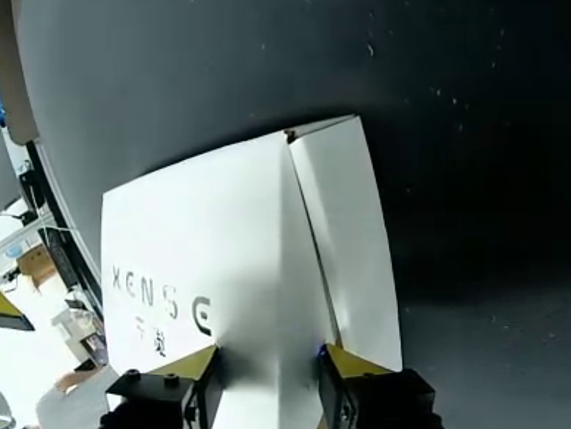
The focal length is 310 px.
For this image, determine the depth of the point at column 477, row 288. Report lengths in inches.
4.1
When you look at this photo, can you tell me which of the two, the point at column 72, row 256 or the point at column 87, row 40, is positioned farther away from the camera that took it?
point at column 72, row 256
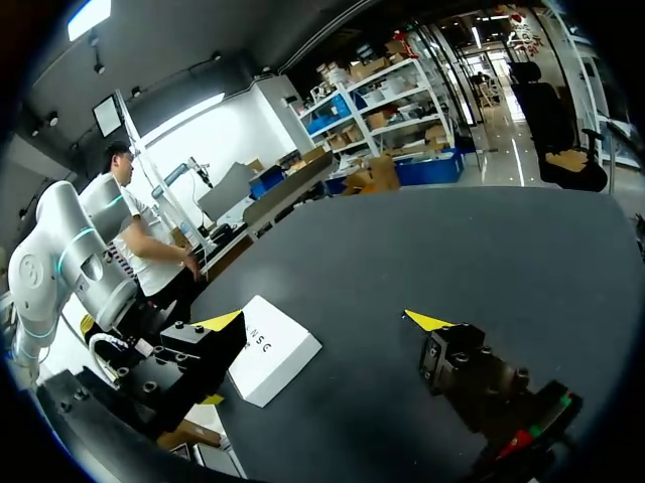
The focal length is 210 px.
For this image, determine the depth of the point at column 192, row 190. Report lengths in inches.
110.6
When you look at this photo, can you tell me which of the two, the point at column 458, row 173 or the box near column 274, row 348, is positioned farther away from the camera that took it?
point at column 458, row 173
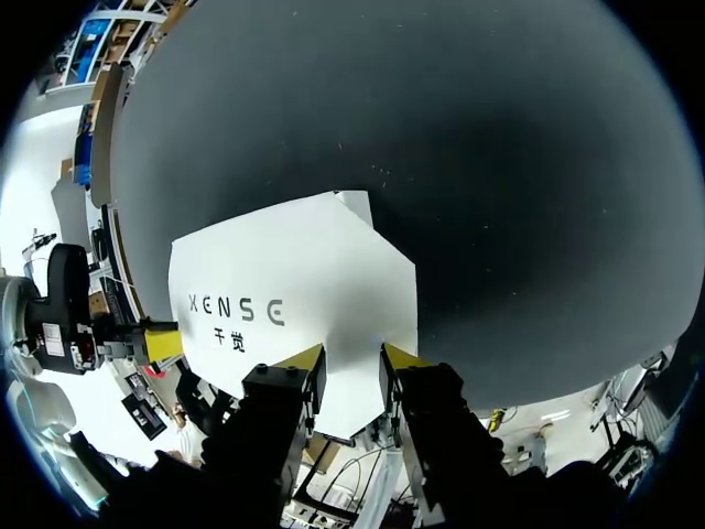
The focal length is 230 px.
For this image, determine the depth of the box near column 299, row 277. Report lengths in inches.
5.1
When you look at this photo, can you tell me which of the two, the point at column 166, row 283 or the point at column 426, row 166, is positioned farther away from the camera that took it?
point at column 166, row 283
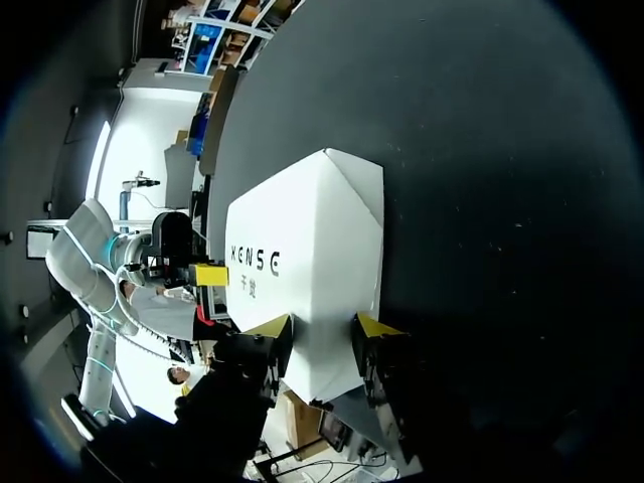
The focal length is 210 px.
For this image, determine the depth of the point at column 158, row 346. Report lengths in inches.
78.9
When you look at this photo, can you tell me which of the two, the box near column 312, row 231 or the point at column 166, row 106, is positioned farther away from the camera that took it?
point at column 166, row 106
